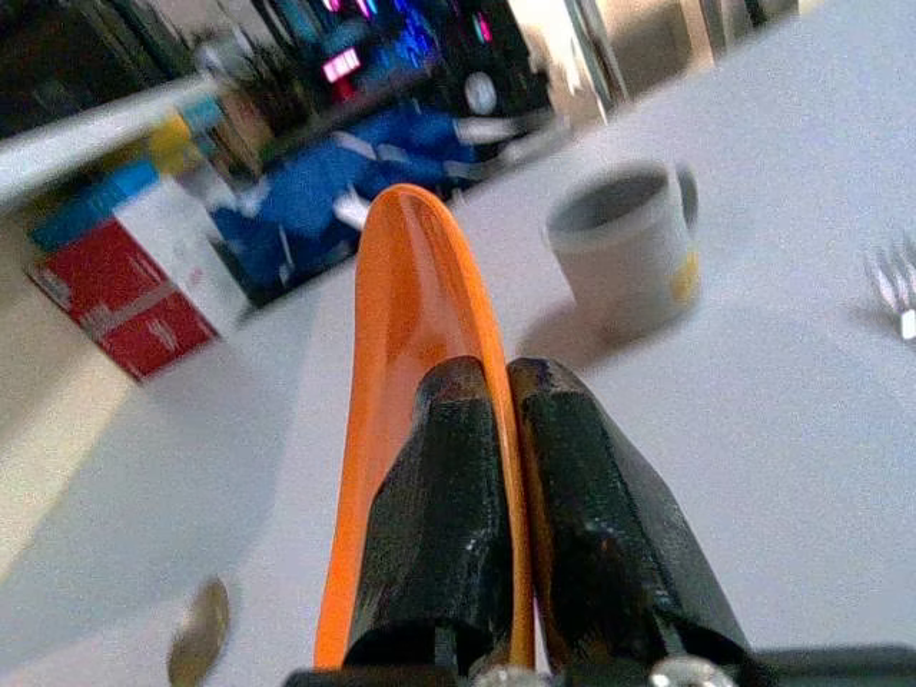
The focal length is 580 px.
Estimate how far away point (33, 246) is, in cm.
78.3
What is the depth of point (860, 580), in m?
0.20
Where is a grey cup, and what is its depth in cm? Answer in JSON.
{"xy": [623, 242], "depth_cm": 30.6}
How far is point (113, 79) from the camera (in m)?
0.89
